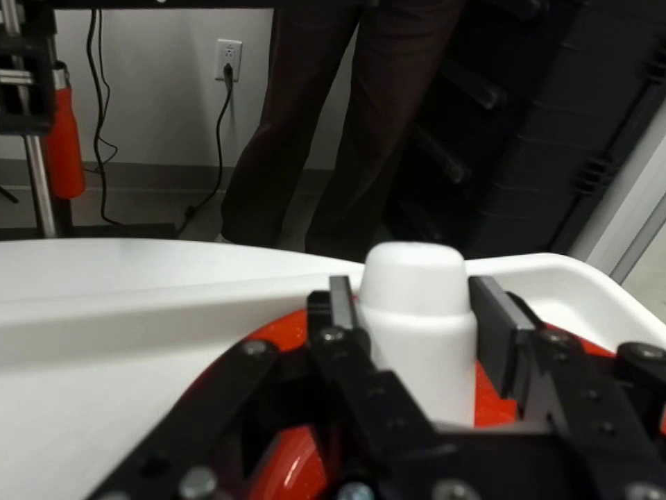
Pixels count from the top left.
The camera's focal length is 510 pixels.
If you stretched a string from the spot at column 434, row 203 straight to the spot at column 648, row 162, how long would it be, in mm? Approximately 542 mm.
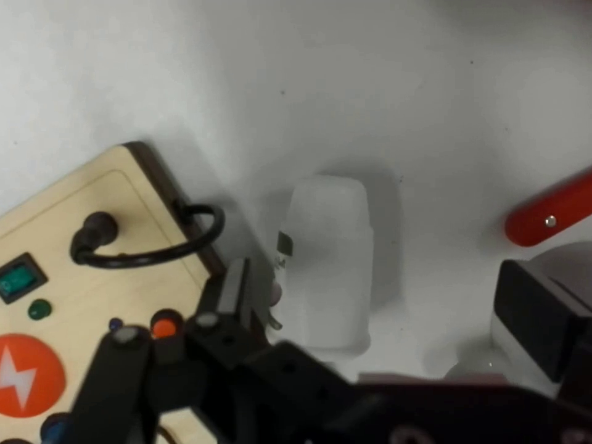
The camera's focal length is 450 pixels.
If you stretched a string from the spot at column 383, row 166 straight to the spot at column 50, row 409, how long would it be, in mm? Approximately 184 mm.
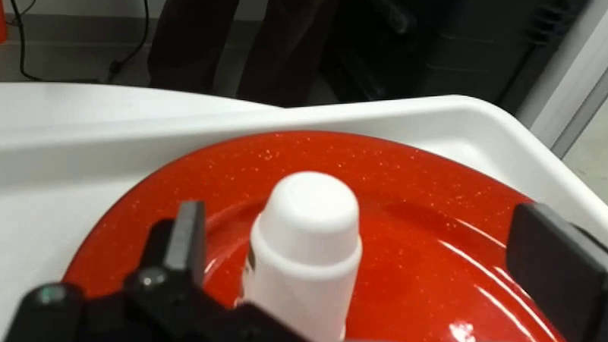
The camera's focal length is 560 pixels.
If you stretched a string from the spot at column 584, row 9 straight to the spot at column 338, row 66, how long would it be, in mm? Approximately 608 mm.
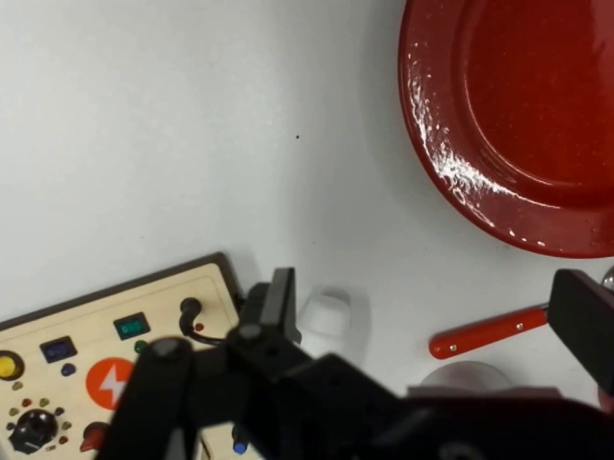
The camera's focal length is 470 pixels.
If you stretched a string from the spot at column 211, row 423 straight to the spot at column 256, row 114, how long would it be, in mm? Approximately 236 mm.
